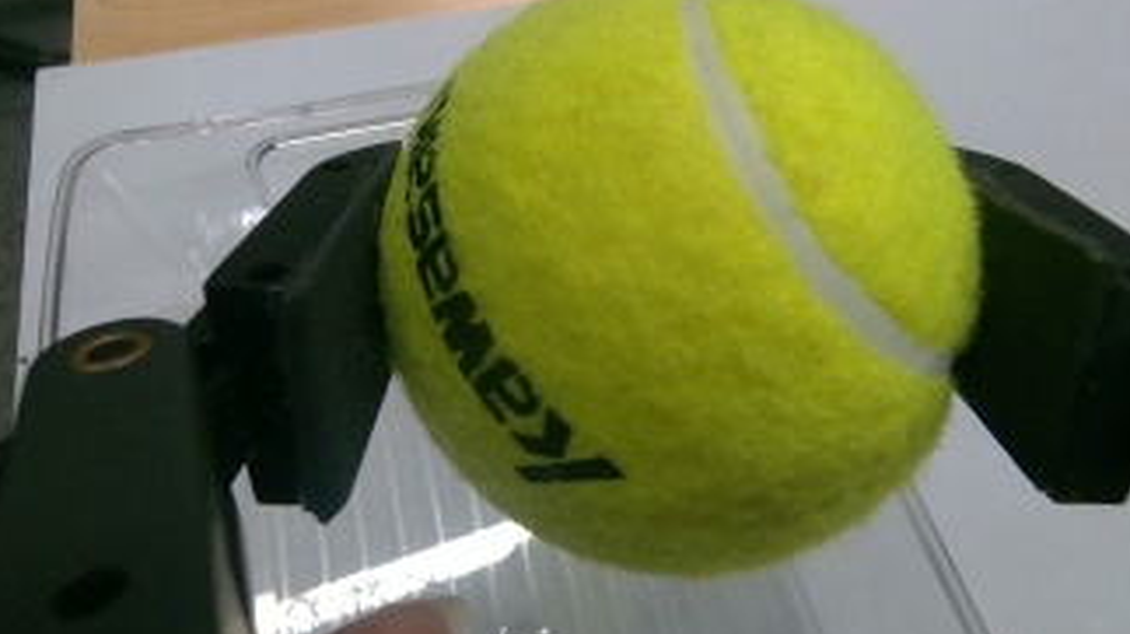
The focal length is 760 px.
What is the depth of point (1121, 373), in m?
0.078
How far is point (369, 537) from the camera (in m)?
0.205
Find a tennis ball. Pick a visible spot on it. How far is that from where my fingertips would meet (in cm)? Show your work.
Where the fingertips would meet: at (646, 230), depth ~ 10.8 cm
Tennis ball: at (680, 218), depth ~ 7.0 cm
Forward = object depth - fingertip depth = 7.0 - 10.8 = -3.8 cm
Right of the fingertips ~ 0.2 cm
Down from the fingertips ~ 0.1 cm
Distance = sqrt(forward**2 + right**2 + down**2) = sqrt((-3.8)**2 + 0.2**2 + 0.1**2) = 3.8 cm
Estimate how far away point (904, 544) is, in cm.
21.9
